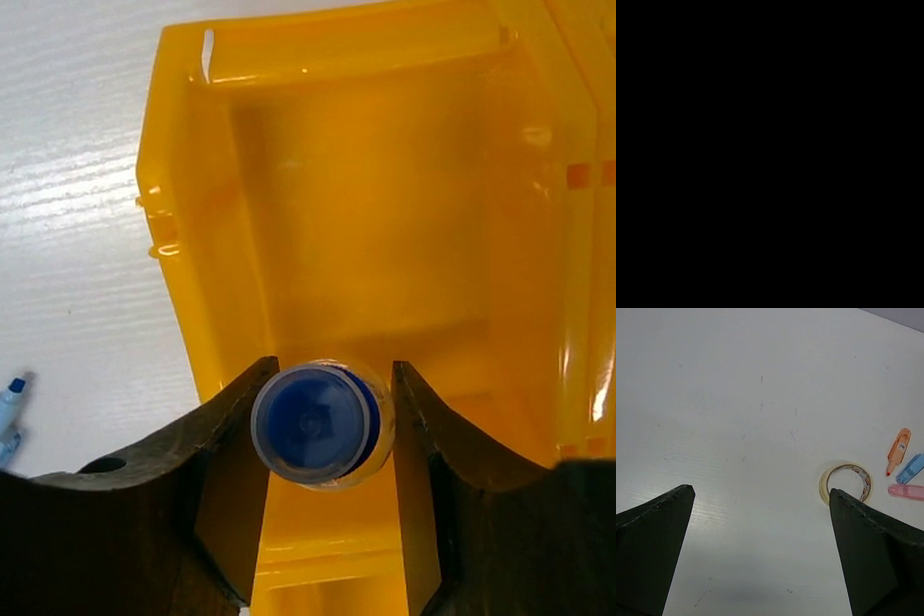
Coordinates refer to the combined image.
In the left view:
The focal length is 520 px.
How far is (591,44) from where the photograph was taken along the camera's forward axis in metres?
0.14

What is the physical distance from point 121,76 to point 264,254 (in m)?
0.09

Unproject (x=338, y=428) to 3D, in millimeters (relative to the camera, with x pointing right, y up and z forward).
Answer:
(7, -28, 119)

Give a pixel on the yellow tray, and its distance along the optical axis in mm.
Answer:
(204, 255), 160 mm

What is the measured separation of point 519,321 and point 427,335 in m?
0.05

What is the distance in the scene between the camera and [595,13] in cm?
14.4

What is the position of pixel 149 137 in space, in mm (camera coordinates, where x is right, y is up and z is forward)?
(-43, 47, 146)

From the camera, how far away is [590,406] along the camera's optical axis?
0.512ft

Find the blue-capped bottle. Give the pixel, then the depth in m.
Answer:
(310,425), 0.120 m

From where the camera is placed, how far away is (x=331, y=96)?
0.20m

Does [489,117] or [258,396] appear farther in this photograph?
[489,117]

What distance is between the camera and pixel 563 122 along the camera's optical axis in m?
0.13

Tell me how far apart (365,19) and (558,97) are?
0.07m

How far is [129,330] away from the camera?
9.53 inches

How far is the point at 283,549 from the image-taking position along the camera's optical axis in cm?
18.3

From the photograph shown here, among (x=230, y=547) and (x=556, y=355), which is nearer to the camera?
(x=230, y=547)

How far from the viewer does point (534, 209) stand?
153mm

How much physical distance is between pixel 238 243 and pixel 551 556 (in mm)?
178

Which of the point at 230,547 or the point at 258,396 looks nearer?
the point at 230,547
